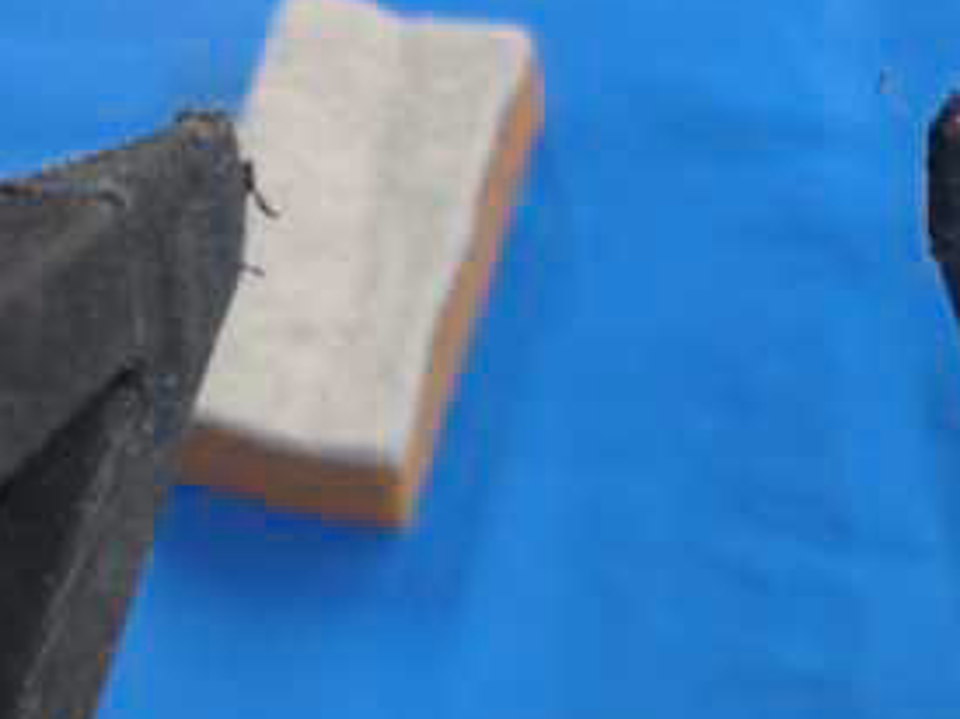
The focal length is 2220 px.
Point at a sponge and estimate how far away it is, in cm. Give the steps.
Pixel: (357, 246)
Opposite edges: (278, 506), (417, 19)
Span in pixels = √((417 − 278)² + (506 − 19)²) = 506 px
Actual span ≈ 10.3 cm
Distance from the camera = focal length × actual span ÷ span in pixels = 2220 × 10.3 ÷ 506 = 45.2 cm
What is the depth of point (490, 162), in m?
0.44
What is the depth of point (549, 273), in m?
0.46
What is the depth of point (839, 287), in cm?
45.9
